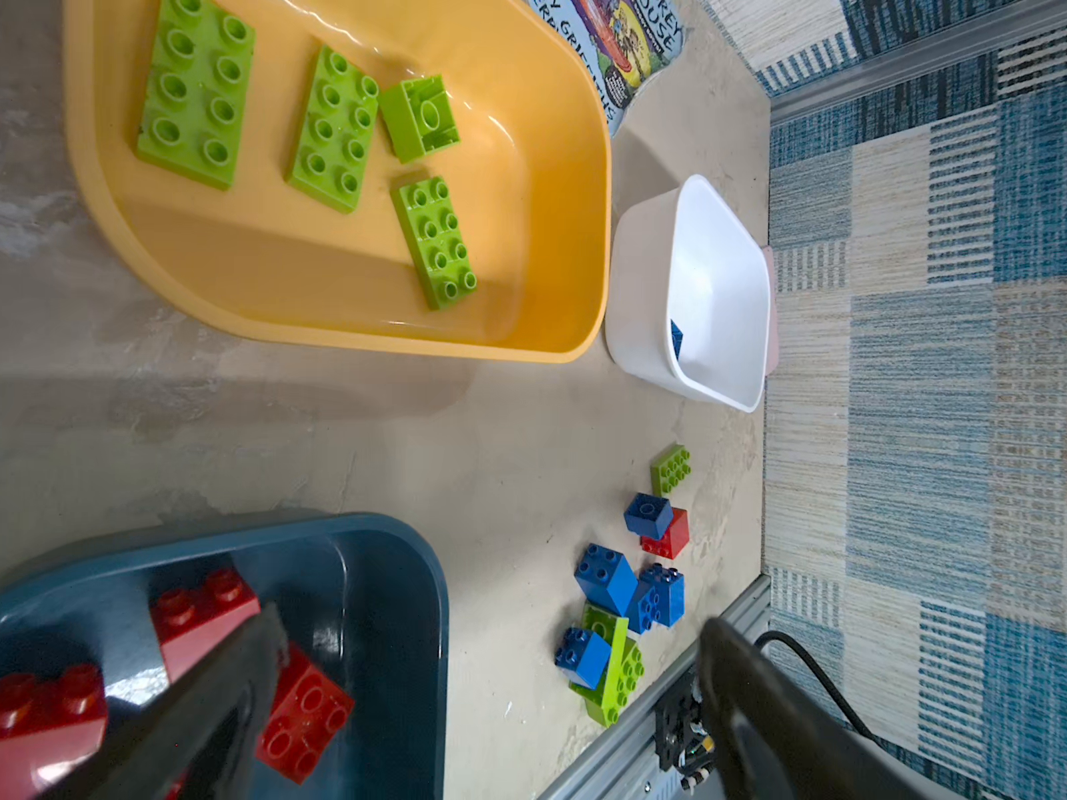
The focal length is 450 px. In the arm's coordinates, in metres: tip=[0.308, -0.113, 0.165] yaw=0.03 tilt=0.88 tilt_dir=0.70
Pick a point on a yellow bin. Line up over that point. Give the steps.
Yellow bin: at (276, 268)
Spot straight below the gripper: (272, 517)
Error right in the image ~ -0.002 m
Error up in the image ~ 0.104 m
Image right, in the arm's axes = (cos(yaw), sin(yaw)) = (cos(0.03), sin(0.03)) = (1.000, 0.030)
Image up, in the arm's axes = (-sin(yaw), cos(yaw)) = (-0.030, 1.000)
Move = error right * image right + error up * image up = -0.002 * (1.000, 0.030) + 0.104 * (-0.030, 1.000) = (-0.005, 0.104) m
New position = tip + move = (0.308, -0.113) + (-0.005, 0.104) = (0.303, -0.009) m
Length of the move = sqrt((-0.005)**2 + 0.104**2) = 0.104 m
Lined up before moving (within 0.02 m)? 0.104 >= 0.02, so no
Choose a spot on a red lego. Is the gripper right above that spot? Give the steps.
Red lego: at (311, 707)
Spot straight below the gripper: (272, 517)
Error right in the image ~ 0.003 m
Error up in the image ~ -0.063 m
Image right, in the arm's axes = (cos(yaw), sin(yaw)) = (cos(0.03), sin(0.03)) = (1.000, 0.030)
Image up, in the arm's axes = (-sin(yaw), cos(yaw)) = (-0.030, 1.000)
Move = error right * image right + error up * image up = 0.003 * (1.000, 0.030) + (-0.063) * (-0.030, 1.000) = (0.005, -0.063) m
New position = tip + move = (0.308, -0.113) + (0.005, -0.063) = (0.313, -0.176) m
Length of the move = sqrt(0.005**2 + (-0.063)**2) = 0.063 m
Lined up (within 0.02 m)? 0.063 >= 0.02, so no
